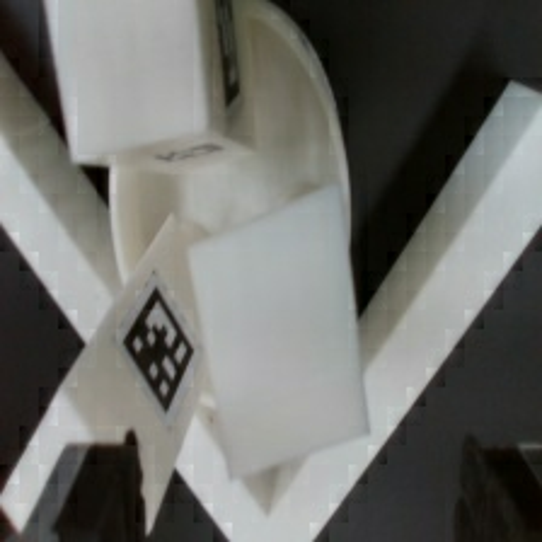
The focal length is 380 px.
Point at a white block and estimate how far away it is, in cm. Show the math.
Pixel: (274, 291)
Opposite edges: (206, 344), (354, 320)
Size in the image = √((354 - 206)² + (344 - 320)²) = 150 px
True size ≈ 3.4 cm
Depth = focal length · true size / size in the image = 380 · 3.4 / 150 = 8.6 cm
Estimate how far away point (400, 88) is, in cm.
17.0
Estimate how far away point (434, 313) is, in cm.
15.7
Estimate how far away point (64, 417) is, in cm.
11.1
